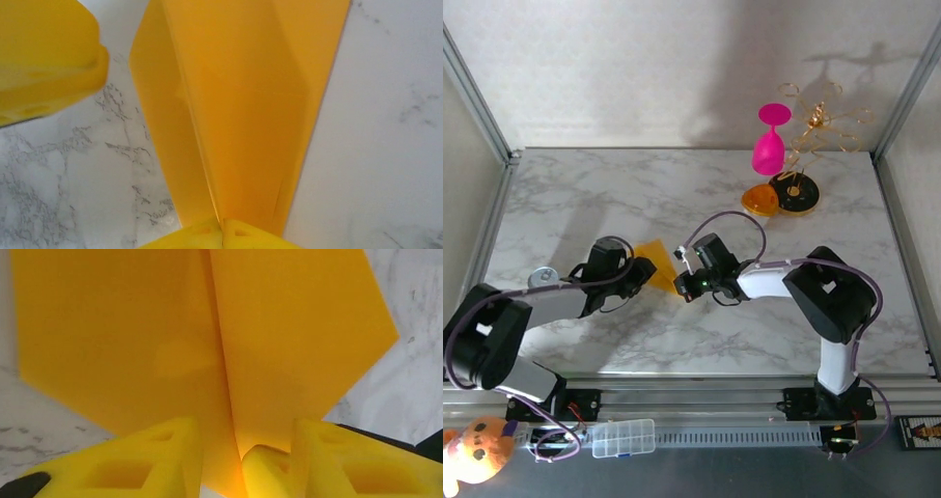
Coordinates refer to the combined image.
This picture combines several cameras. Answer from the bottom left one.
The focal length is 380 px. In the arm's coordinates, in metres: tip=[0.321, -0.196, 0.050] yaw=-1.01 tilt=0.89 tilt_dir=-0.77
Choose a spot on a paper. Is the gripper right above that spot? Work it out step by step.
Paper: pixel (176, 261)
Spot straight below the gripper: (153, 386)
Error right in the image ≈ 0.012 m
Error up in the image ≈ 0.037 m
Image right, in the arm's axes = (cos(yaw), sin(yaw)) = (cos(-1.01), sin(-1.01)) = (0.532, -0.847)
Image up, in the arm's axes = (-sin(yaw), cos(yaw)) = (0.847, 0.532)
Move = error right · image right + error up · image up = 0.012 · (0.532, -0.847) + 0.037 · (0.847, 0.532) = (0.038, 0.010) m
Goal = tip + move = (0.321, -0.196) + (0.038, 0.010) = (0.359, -0.186) m
Distance to move = √(0.038² + 0.010²) = 0.039 m
Lined up (within 0.02 m)? 0.039 ≥ 0.02, so no
